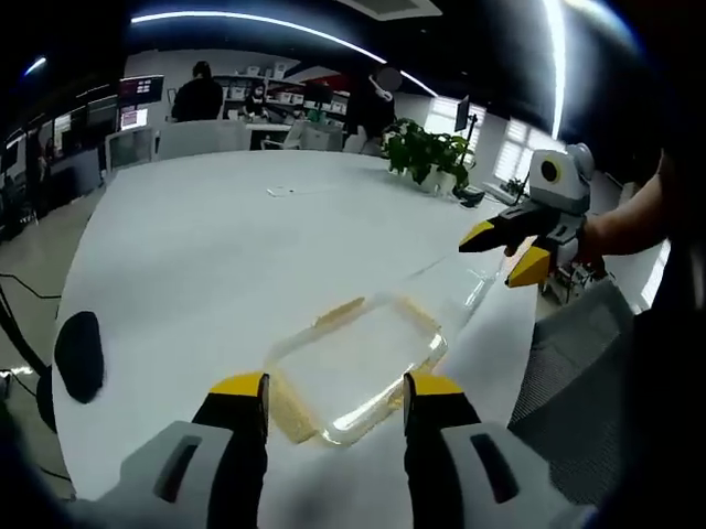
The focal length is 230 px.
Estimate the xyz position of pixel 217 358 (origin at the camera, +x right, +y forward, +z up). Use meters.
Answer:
(-0.115, 0.172, -0.082)

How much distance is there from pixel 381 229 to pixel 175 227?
0.39 meters

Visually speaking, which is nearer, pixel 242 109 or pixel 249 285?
pixel 249 285

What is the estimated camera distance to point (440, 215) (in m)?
0.67

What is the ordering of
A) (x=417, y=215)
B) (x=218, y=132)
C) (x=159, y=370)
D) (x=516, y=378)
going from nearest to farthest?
(x=159, y=370) < (x=516, y=378) < (x=417, y=215) < (x=218, y=132)

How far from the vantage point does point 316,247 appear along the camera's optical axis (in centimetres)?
35.6

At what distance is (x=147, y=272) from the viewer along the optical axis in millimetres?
221

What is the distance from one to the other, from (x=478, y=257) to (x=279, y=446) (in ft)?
1.71

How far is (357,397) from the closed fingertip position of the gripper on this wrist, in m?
0.08

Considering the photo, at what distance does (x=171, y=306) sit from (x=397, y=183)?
869 millimetres

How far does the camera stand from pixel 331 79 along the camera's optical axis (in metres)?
4.25

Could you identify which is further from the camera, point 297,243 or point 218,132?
point 218,132

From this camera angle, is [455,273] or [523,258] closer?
[523,258]

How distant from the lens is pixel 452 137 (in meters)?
0.76

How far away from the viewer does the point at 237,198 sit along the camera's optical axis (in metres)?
0.45

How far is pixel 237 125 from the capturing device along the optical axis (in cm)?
87.1

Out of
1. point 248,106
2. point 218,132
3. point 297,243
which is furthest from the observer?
point 248,106

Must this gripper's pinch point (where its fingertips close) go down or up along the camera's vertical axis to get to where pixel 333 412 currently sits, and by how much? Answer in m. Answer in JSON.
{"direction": "down", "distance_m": 0.067}

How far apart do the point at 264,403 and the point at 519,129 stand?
639.9 centimetres

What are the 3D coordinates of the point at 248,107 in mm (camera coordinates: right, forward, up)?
(-1977, 3572, 3188)

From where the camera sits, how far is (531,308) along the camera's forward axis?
0.36 m

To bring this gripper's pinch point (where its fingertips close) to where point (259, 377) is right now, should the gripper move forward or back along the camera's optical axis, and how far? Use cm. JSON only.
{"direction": "back", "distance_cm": 2.8}

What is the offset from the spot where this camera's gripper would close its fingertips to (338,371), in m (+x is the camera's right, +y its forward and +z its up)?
(-0.006, 0.070, -0.044)

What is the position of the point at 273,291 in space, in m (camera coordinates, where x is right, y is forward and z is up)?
(-0.085, 0.258, -0.029)

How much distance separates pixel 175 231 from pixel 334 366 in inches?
12.84

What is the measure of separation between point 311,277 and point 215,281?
0.12m

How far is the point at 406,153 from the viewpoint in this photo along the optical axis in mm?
798
